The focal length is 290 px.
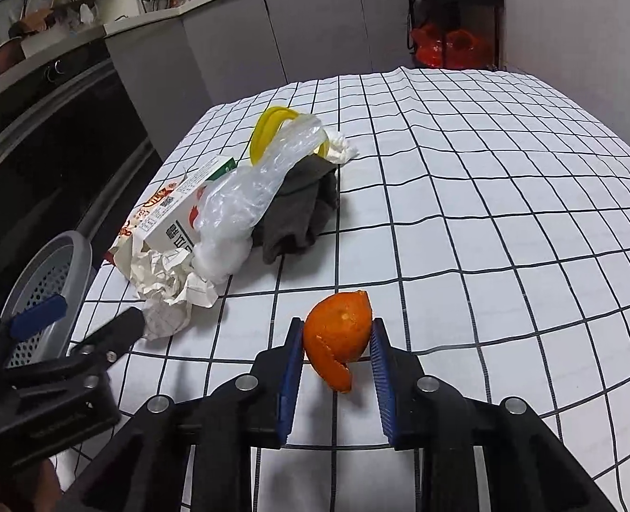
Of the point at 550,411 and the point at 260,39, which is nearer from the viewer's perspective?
the point at 550,411

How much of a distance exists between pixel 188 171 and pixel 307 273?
0.253 m

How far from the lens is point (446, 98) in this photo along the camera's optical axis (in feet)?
1.106

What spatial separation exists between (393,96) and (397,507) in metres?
0.443

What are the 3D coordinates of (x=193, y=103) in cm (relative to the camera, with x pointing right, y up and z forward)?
(-50.0, 61.0, 98.2)

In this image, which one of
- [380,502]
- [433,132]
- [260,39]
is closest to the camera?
[380,502]

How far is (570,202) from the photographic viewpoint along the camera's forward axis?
0.174 metres

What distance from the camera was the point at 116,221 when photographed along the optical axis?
2.022 feet

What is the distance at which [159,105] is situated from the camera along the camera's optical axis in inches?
30.59

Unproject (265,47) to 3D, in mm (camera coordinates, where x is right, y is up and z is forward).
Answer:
(-218, 844, 946)

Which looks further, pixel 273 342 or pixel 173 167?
pixel 173 167

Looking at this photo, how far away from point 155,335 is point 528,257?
10.10 inches

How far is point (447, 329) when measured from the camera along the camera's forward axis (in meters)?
0.143

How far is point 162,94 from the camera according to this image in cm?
78.5

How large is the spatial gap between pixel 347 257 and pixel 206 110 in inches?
47.59

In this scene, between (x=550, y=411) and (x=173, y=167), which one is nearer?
(x=550, y=411)

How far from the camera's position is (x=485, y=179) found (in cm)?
21.3

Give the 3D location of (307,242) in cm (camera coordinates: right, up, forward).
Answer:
(-0.5, 0.9, 19.6)

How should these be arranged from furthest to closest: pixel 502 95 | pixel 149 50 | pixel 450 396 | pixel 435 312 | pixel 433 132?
1. pixel 149 50
2. pixel 502 95
3. pixel 433 132
4. pixel 435 312
5. pixel 450 396

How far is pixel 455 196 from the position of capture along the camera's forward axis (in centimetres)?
20.6

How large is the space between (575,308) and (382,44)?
3.869ft

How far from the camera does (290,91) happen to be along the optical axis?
46.0 cm

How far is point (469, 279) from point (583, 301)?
0.280 ft
